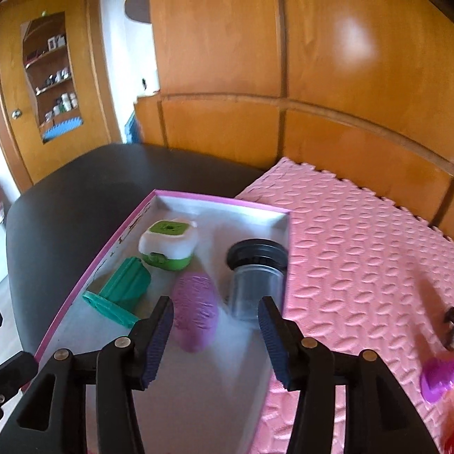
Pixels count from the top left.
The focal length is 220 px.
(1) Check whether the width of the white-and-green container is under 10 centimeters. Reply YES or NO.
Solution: YES
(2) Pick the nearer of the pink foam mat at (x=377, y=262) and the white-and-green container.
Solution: the white-and-green container
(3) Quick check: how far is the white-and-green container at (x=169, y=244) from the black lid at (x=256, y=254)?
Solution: 7.6 centimeters
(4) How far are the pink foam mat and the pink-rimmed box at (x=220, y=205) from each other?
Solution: 22.2 centimeters
